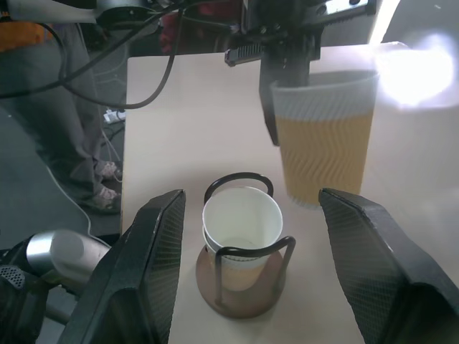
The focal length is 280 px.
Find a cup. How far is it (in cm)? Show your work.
Location: (324, 118)
Edge pixels: (280, 144), (369, 133)
Size in pixels = √((369 - 280)² + (144 - 133)²) = 90 px
Real size ≈ 6.1 cm
Distance from the camera = focal length × real size / size in pixels = 280 × 6.1 / 90 = 19.0 cm
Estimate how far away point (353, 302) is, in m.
0.077
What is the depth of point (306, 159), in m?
0.199
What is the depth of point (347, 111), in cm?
17.5
